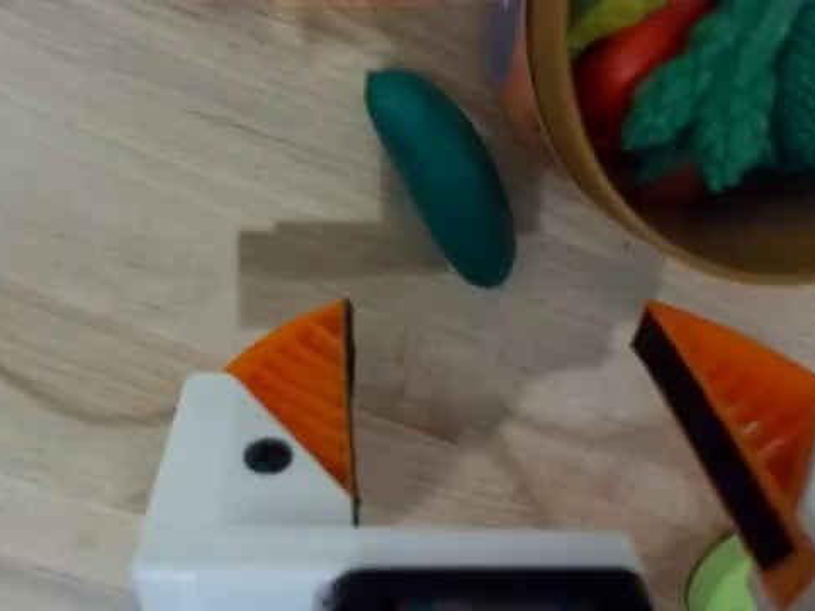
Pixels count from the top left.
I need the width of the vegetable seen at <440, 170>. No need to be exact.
The vegetable seen at <440, 170> measures 3 centimetres across.

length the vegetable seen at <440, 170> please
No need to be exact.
Lengthwise, the vegetable seen at <440, 170> comes in at around 9 centimetres.

